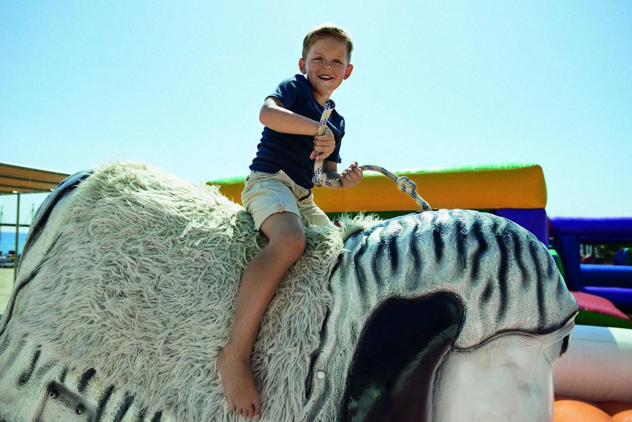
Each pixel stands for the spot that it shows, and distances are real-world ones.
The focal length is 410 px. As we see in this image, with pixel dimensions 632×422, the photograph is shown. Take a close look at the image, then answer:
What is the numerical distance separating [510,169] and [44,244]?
241 centimetres

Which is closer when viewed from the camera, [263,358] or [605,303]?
[263,358]

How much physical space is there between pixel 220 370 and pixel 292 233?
0.30 meters

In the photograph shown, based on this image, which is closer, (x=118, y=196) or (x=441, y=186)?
(x=118, y=196)

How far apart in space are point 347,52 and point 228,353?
3.00 ft

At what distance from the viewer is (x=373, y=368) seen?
27.6 inches

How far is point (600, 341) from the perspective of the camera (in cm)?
179

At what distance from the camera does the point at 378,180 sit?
2.73 meters

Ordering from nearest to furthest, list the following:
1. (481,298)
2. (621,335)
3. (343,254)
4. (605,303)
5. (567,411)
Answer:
1. (481,298)
2. (343,254)
3. (567,411)
4. (621,335)
5. (605,303)

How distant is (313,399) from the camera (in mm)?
727

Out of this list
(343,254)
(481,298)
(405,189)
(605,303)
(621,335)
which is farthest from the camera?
(605,303)

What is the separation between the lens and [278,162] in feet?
3.70

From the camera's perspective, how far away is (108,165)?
1082 mm

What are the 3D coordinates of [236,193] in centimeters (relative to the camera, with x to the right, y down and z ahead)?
(-60, -13, 304)

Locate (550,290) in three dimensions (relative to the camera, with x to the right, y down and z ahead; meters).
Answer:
(0.40, 0.14, 0.70)

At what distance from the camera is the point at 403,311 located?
0.71 meters

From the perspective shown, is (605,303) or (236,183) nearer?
(605,303)

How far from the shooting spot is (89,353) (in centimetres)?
85

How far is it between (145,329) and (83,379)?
170 mm

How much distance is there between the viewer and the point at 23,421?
89 cm

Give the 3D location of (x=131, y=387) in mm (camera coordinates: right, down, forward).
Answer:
(-374, 357, 821)

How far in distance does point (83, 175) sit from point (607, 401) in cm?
218

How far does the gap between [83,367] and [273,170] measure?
2.08 feet
